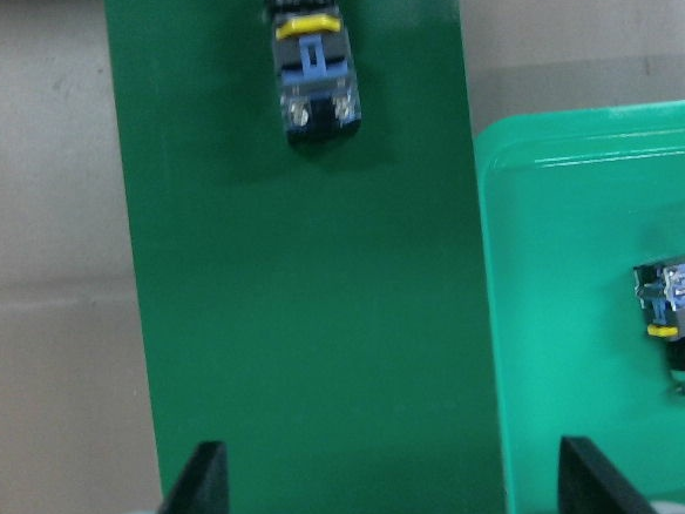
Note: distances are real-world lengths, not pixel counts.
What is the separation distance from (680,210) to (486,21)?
15.8 centimetres

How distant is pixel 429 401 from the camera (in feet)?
0.768

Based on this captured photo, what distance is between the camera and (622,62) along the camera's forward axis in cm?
31.0

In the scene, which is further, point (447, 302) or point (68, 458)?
point (68, 458)

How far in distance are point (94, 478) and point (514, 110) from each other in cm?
31.0

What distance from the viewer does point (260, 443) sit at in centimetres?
23.0

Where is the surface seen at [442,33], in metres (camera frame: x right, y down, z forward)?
(0.043, -0.095, 0.229)

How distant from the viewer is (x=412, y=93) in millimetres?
229

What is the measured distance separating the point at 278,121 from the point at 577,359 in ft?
0.713

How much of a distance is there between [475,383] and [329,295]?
75 mm

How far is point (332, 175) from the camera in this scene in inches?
8.99

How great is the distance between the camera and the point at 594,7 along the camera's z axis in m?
0.308

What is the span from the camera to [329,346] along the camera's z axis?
23.1 centimetres

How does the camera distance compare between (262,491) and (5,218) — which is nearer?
(262,491)

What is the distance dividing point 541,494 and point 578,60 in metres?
0.252

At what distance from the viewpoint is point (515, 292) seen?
0.308 meters

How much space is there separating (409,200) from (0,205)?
0.718 feet

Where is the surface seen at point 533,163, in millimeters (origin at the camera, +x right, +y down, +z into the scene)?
(108, -53, 304)

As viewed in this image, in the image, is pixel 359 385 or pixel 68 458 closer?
pixel 359 385

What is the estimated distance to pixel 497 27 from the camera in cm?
30.6

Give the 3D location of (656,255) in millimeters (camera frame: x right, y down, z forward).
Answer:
(183, -1, 312)
